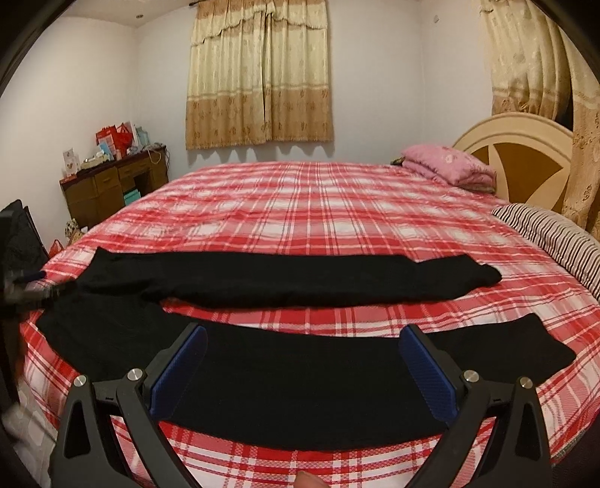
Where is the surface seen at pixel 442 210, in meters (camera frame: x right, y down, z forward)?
(0.469, -0.162, 0.657)

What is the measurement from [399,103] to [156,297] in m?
2.488

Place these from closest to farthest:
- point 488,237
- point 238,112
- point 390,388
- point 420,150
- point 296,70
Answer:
point 390,388
point 488,237
point 420,150
point 296,70
point 238,112

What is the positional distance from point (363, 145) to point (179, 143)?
1989 millimetres

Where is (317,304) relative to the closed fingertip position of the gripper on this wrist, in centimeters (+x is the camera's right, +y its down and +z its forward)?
(1.9, 2.4, 17.3)

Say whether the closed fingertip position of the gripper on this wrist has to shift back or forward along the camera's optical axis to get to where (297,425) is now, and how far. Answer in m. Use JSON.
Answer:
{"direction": "forward", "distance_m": 0.036}

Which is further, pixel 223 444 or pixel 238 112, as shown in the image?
pixel 238 112

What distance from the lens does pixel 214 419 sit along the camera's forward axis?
0.169 metres

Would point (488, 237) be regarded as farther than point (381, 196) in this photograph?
No

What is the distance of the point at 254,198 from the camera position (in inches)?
28.23

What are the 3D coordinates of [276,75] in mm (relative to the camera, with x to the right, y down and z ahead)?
(-248, -1731, 1666)

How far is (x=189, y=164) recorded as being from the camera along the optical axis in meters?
2.190

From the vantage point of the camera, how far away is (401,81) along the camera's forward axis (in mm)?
1639

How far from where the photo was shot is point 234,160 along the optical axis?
2189mm

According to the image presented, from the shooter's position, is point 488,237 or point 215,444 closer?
point 215,444

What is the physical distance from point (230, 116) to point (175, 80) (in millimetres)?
904

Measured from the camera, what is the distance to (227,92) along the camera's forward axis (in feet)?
5.734

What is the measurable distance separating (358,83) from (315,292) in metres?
2.303

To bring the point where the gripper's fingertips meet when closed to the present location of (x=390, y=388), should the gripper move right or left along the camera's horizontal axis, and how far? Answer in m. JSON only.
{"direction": "right", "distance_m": 0.086}

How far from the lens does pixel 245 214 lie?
1.960 ft

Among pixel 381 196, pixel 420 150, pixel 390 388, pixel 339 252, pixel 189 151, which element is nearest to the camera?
pixel 390 388

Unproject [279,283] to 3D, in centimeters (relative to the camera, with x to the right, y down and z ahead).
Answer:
(-3.3, 3.6, 32.8)

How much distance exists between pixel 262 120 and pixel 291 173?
124.4 centimetres

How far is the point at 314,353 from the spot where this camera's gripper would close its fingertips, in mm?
125

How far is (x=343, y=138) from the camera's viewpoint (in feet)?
6.680

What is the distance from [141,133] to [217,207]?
92.40 inches

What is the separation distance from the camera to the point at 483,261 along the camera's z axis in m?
0.402
